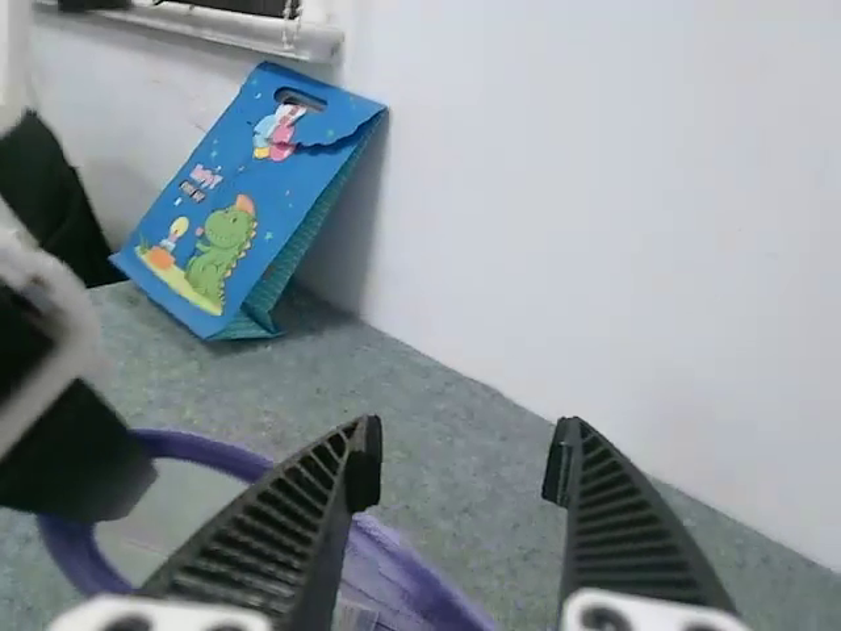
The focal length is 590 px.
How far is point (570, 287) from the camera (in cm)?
48.1
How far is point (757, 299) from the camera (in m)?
0.398
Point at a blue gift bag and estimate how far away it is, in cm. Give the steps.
Pixel: (251, 197)
Edge pixels: (177, 319), (347, 91)
Size in the image = sqrt((347 - 177)**2 + (319 - 91)**2) = 284 px
Actual size ~ 26.6 cm
Depth = focal length * actual size / size in the image = 590 * 26.6 / 284 = 55.3 cm
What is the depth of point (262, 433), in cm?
43.8
